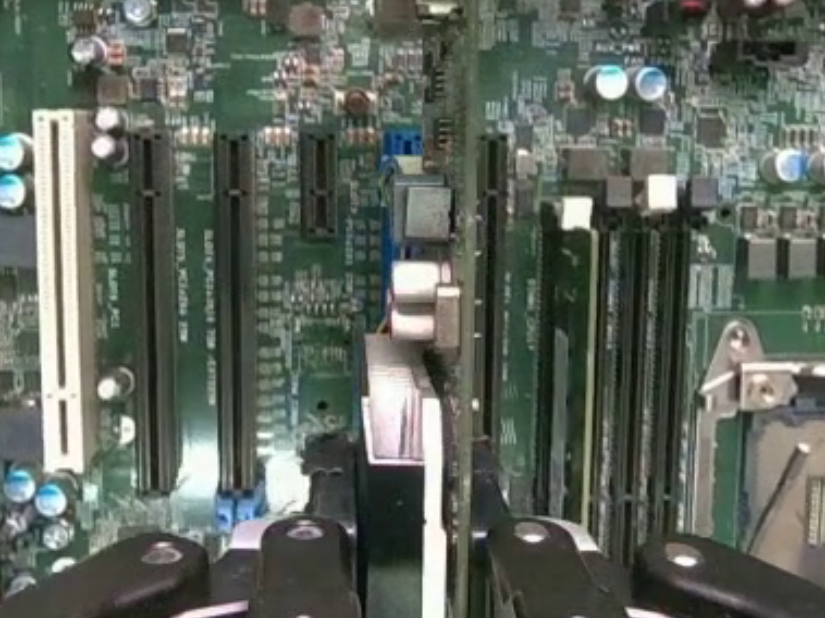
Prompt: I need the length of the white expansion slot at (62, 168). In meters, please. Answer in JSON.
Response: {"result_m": 0.084}

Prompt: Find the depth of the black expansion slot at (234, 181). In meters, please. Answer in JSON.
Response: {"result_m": 0.206}

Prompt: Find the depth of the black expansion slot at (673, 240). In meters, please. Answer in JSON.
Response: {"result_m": 0.213}

